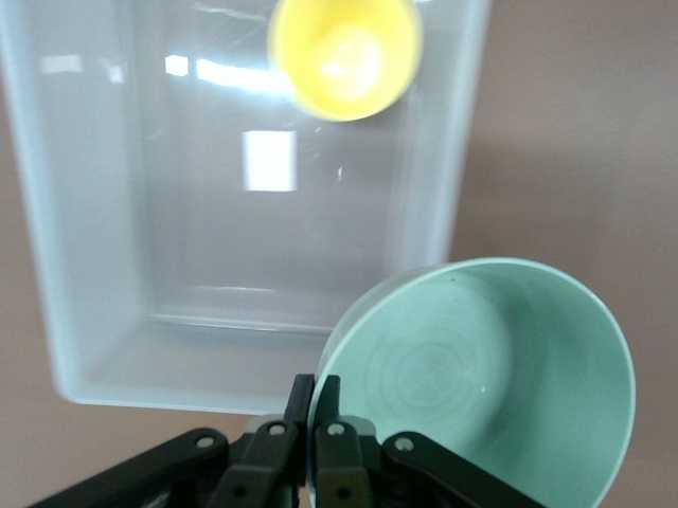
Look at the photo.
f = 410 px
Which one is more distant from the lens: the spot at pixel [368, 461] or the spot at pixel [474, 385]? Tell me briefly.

the spot at pixel [474, 385]

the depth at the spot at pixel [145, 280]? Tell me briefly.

Estimated at 14.0in.

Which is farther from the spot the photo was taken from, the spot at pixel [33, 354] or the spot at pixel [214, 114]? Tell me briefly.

The spot at pixel [33, 354], it's more distant.

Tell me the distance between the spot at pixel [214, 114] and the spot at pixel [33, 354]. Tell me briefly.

Around 11.1in, point to point.

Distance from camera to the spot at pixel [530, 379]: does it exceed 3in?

Yep.

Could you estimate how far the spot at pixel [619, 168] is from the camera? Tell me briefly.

Its depth is about 12.7in.

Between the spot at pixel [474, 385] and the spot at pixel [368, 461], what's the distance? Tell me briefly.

approx 3.8in

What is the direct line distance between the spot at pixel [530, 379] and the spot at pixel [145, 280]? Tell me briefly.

That's roughly 12.2in.

